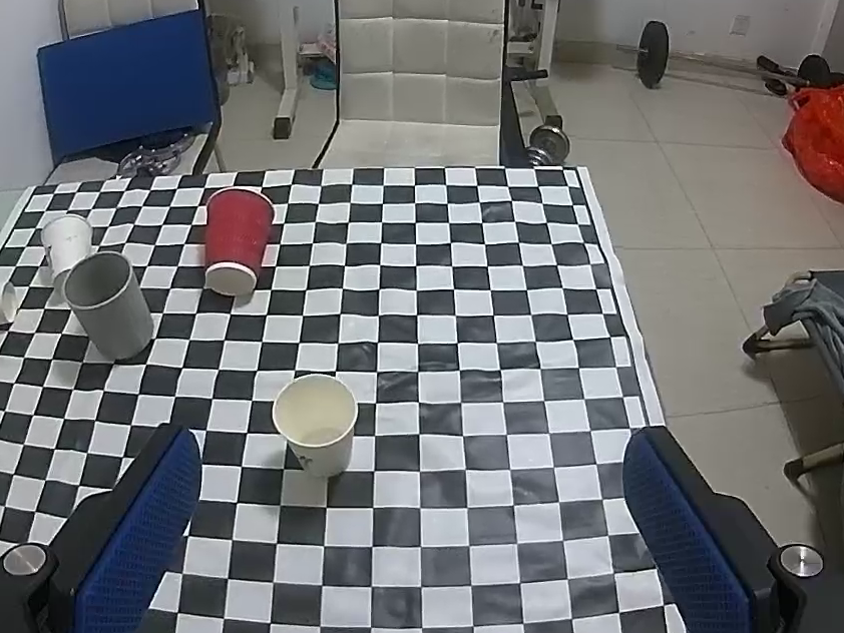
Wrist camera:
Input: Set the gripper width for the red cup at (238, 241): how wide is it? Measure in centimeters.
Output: 8.2 cm
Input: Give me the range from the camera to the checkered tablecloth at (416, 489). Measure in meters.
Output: 0.604 m
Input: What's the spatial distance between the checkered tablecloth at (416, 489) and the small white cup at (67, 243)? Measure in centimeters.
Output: 56.4 cm
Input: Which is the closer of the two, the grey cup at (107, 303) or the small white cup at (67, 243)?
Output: the grey cup
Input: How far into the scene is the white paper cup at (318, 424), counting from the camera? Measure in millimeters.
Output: 612 mm
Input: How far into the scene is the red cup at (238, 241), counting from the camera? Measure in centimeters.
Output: 75.8 cm
